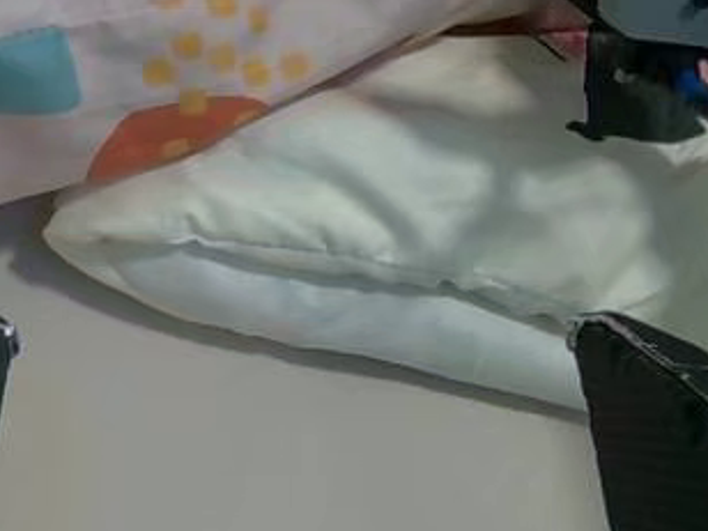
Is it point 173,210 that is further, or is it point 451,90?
point 451,90

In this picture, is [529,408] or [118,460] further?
[529,408]

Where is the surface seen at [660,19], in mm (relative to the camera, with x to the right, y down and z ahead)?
(88, -72, 285)

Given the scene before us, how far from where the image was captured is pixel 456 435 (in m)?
0.366

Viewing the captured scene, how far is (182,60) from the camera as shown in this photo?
28.5 centimetres

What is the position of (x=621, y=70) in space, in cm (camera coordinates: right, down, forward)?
(9.8, -7.3, 36.2)

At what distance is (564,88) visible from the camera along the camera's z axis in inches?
15.76

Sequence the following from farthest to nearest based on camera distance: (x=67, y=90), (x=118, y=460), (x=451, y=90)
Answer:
1. (x=451, y=90)
2. (x=118, y=460)
3. (x=67, y=90)

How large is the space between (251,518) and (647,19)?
203 millimetres

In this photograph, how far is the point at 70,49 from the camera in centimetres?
26.6

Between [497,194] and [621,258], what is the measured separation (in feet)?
0.188

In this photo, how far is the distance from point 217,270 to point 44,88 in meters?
0.089

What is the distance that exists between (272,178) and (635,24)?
121 millimetres

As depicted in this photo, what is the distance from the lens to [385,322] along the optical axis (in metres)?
0.346

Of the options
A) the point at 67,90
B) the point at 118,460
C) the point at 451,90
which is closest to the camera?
the point at 67,90

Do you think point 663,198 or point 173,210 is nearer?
point 173,210

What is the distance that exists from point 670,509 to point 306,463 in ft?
0.848

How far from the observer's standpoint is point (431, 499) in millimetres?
351

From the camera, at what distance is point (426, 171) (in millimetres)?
333

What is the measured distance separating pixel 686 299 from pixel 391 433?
125 mm

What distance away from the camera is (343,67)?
326 millimetres

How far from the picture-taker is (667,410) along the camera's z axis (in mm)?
92

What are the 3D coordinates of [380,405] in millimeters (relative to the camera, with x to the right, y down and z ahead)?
(9, 53, 361)
